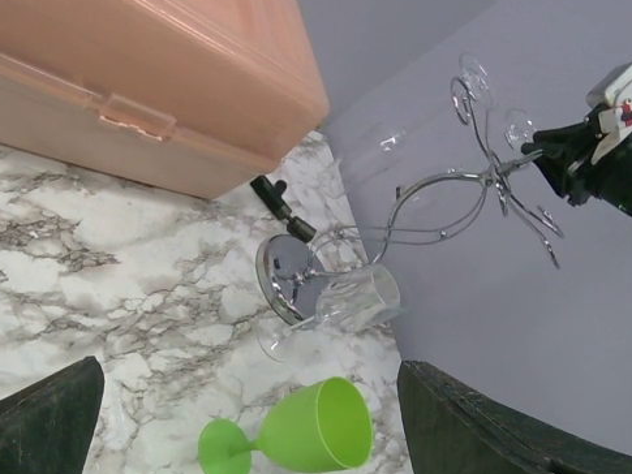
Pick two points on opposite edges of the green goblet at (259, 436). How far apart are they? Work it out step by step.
True size ≈ 18.4 cm
Edge pixels: (198, 446), (369, 419)
Size in the image = √((369 − 198)² + (446 − 419)²) = 173 px
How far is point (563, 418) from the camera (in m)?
0.79
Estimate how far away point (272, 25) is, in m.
0.53
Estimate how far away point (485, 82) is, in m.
0.86
